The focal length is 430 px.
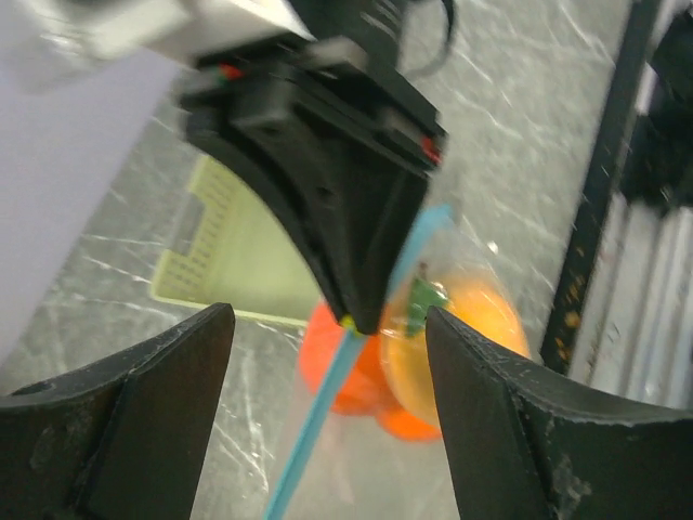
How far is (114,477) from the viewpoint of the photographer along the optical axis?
0.07 m

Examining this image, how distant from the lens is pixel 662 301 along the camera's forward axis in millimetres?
404

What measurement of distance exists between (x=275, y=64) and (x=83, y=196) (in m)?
0.69

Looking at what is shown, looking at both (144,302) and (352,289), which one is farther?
(144,302)

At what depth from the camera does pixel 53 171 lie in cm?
63.5

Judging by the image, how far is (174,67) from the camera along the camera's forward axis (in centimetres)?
78.0

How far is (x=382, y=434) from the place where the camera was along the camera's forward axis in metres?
0.44

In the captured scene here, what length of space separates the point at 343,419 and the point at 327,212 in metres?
0.34

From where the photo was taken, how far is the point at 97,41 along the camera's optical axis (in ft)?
0.34

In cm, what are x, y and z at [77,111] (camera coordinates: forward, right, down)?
(64.3, -41.1, -23.3)

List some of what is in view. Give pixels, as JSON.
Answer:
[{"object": "zipper", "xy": [314, 417]}]

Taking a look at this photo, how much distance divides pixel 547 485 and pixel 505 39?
650 mm

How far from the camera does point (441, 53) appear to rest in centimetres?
60.8

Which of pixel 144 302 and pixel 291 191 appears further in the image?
pixel 144 302

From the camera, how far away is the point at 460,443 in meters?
0.11

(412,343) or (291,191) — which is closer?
(291,191)

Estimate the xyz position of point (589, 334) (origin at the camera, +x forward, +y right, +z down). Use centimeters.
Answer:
(41.5, 24.1, 7.0)

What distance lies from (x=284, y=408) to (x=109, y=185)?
510 mm
